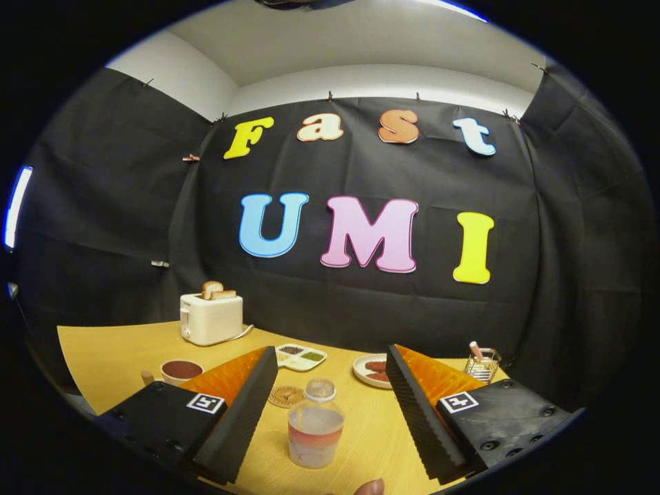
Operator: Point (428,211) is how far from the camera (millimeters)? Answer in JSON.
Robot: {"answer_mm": 765}
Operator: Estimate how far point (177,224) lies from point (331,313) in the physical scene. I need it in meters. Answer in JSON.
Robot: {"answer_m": 1.014}
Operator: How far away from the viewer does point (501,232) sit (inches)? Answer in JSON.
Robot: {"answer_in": 26.5}
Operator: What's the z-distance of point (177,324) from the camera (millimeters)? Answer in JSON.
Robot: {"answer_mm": 645}
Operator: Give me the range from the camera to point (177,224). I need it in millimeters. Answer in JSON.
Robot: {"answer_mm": 1065}
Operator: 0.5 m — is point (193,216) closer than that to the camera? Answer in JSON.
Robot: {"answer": false}
